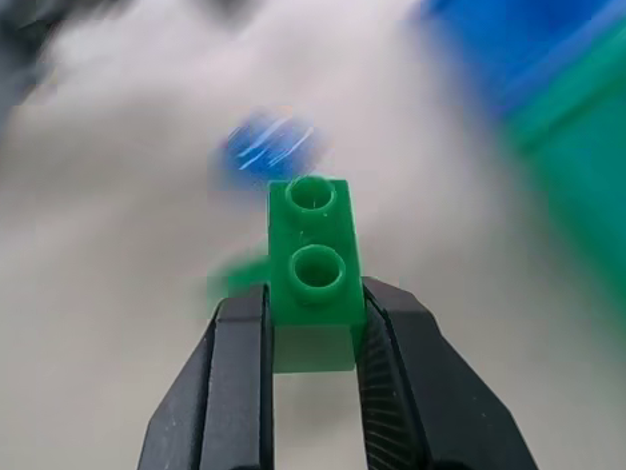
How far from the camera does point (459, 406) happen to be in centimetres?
6.5

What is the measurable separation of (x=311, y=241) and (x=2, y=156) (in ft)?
0.793

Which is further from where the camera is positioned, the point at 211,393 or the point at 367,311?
the point at 367,311

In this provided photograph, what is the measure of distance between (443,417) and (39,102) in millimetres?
321

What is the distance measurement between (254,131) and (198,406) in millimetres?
176

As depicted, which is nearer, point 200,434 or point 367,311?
point 200,434

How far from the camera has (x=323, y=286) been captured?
87 millimetres

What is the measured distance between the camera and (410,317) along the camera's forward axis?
8.1cm

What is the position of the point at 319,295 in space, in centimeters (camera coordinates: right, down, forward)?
(0.1, 1.0, 8.7)

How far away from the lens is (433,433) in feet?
0.202

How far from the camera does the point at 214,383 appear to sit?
6.6cm

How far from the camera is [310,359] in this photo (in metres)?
0.098

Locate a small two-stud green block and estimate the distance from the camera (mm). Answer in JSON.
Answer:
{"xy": [315, 270], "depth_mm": 93}

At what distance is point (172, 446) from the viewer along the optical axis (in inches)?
2.35

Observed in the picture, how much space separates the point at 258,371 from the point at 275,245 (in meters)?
0.033

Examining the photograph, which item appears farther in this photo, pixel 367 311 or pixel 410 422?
pixel 367 311

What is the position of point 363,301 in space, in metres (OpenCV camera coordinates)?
(0.008, 0.011, 0.089)

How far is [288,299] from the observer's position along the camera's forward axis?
0.089 m
